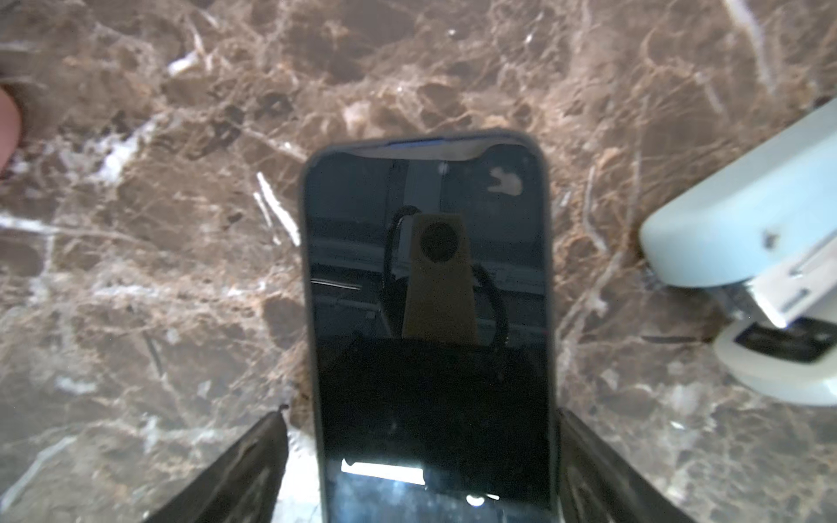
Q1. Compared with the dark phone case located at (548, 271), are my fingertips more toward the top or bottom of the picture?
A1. bottom

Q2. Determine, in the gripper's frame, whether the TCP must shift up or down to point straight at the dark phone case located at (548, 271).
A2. up

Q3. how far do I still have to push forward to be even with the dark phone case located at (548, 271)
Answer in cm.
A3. 2.0 centimeters

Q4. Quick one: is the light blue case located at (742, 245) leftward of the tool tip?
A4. no

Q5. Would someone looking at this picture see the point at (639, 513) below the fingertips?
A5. yes

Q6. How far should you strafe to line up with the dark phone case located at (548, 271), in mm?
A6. 43 millimeters right

